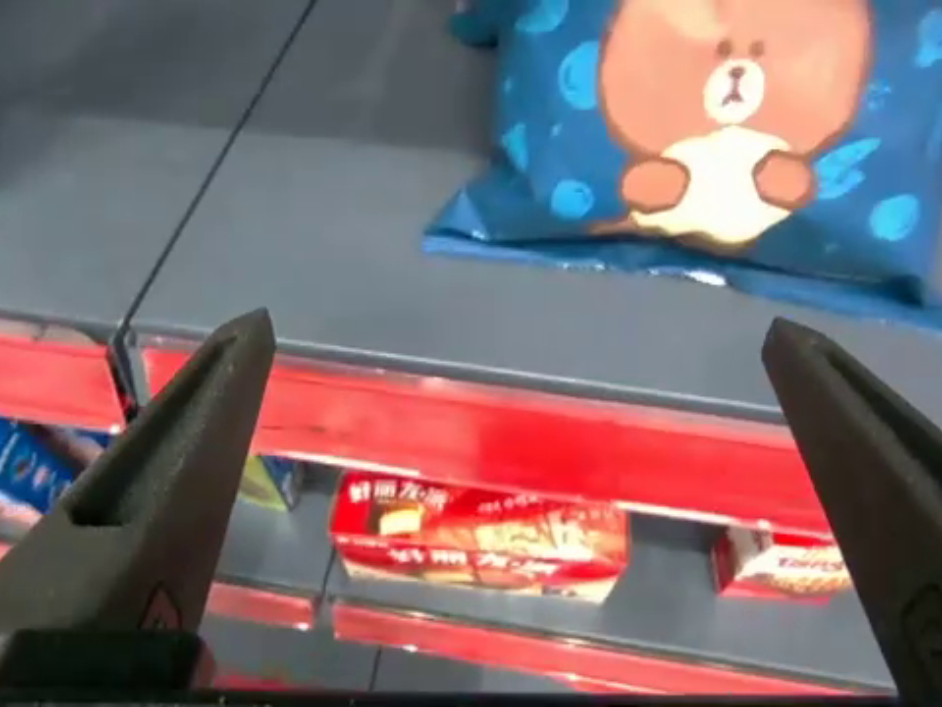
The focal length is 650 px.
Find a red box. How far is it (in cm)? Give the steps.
Location: (481, 535)
Endpoints: (333, 521), (627, 552)
Span in the image = sqrt((627 - 333)^2 + (552 - 521)^2) = 296 px
True span ≈ 24.2 cm
Depth = focal length * true span / span in the image = 650 * 24.2 / 296 = 53.1 cm
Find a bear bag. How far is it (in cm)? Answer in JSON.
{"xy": [738, 118], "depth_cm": 21.0}
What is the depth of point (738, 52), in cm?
20.2
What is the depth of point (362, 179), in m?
0.305
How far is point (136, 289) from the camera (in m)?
0.266
